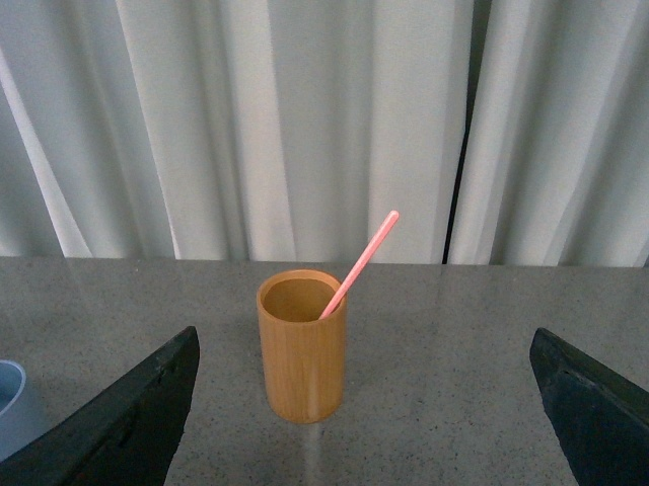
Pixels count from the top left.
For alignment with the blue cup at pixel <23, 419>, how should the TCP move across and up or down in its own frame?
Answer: left 237 mm, down 195 mm
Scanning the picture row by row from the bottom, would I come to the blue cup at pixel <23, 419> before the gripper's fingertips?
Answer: yes
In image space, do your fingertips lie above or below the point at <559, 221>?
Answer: below
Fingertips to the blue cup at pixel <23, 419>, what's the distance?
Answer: approx 329 mm
